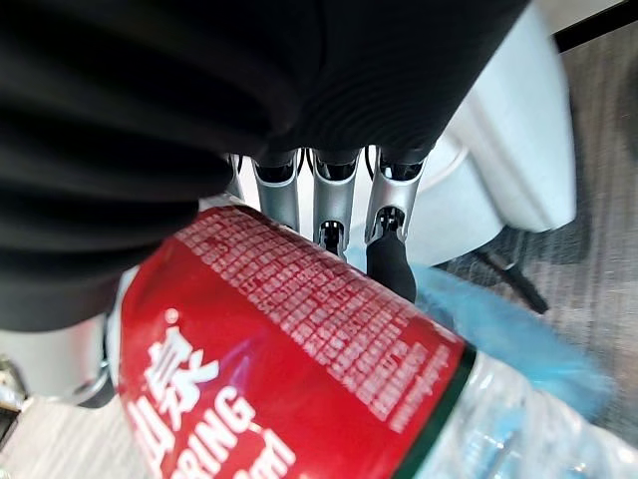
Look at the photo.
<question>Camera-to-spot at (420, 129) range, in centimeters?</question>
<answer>7.9 centimetres.</answer>
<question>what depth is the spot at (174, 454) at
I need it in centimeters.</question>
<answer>Approximately 7.0 centimetres.</answer>
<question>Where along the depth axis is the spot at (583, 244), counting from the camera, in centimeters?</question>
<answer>43.1 centimetres.</answer>
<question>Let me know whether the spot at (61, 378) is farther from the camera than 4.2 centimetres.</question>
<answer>yep</answer>
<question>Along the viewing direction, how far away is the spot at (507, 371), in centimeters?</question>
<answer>Depth: 7.2 centimetres.</answer>
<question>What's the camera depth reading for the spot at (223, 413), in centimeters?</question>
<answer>Approximately 6.6 centimetres.</answer>
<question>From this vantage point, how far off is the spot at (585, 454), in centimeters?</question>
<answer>It's about 6.6 centimetres away.</answer>
